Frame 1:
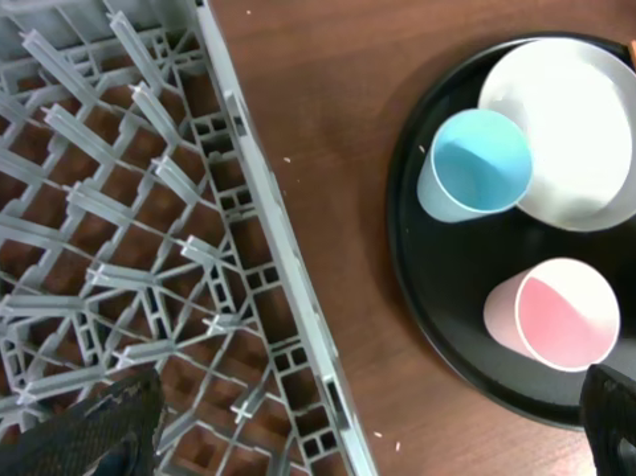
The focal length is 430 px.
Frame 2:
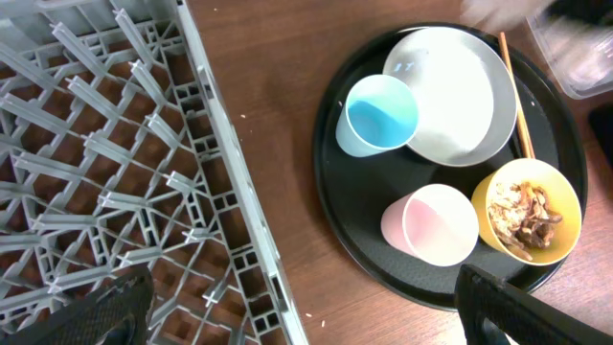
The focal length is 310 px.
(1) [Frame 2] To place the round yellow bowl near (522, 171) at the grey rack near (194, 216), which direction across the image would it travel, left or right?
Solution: Left.
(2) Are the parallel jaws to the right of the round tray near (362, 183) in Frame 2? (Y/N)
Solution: N.
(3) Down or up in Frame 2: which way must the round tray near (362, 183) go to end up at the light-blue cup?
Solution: Up.
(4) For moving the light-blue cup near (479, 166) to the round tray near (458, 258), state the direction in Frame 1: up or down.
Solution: Down.
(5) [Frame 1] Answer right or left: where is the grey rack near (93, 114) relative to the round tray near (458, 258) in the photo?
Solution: Left.
